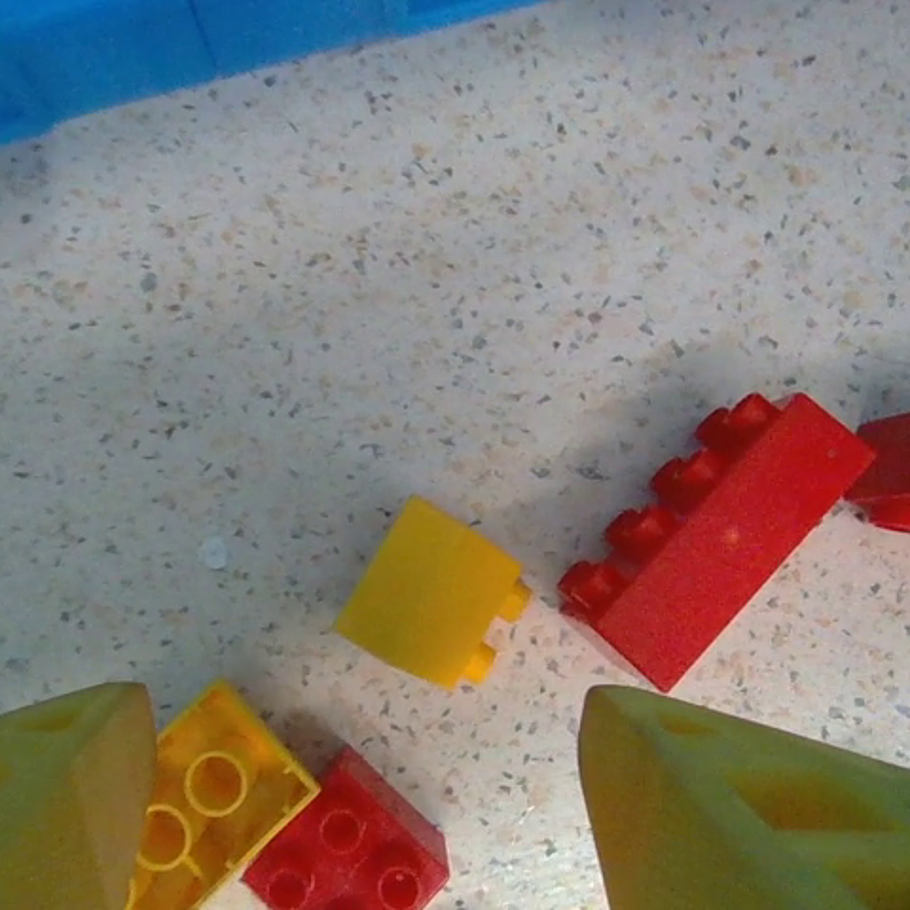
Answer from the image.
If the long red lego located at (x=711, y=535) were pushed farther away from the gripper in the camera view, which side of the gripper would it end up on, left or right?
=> right
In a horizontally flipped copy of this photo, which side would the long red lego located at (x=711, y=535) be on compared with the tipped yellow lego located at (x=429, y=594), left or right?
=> left
